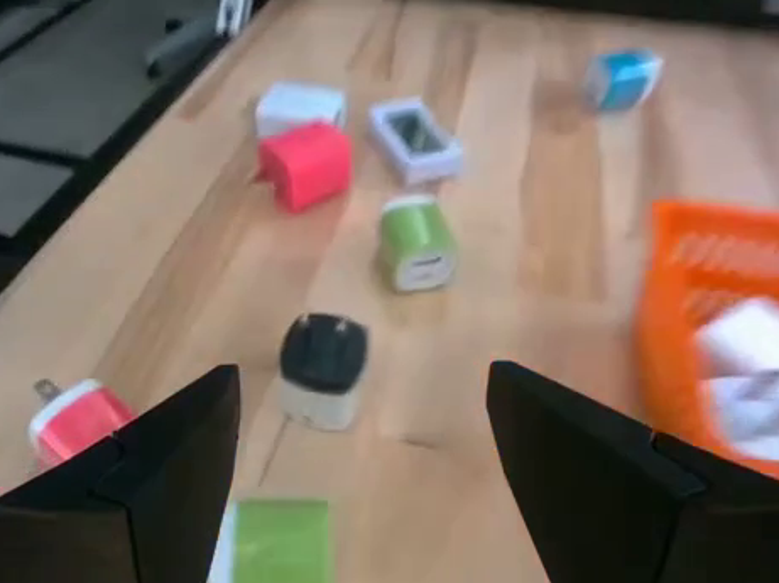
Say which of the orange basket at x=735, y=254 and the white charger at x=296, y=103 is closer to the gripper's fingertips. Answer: The orange basket.
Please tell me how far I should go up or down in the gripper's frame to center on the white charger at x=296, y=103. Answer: Up: 4.9 cm.
